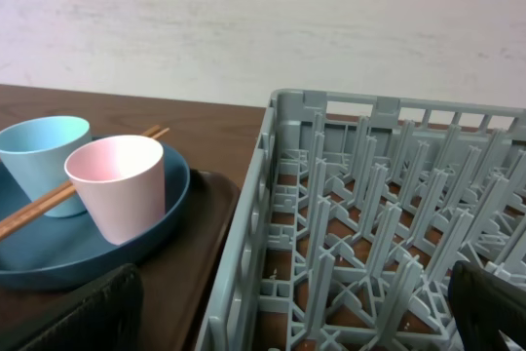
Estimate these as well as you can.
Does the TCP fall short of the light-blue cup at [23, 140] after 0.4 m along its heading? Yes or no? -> No
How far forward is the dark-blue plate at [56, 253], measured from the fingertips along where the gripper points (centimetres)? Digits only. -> 15
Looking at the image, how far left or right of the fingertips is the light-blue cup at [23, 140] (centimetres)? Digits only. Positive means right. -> -26
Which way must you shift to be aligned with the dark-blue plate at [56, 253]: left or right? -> left
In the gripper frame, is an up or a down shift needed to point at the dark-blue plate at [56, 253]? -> down
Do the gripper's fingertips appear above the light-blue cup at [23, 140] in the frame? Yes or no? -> No
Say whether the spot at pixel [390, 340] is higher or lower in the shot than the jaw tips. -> Lower
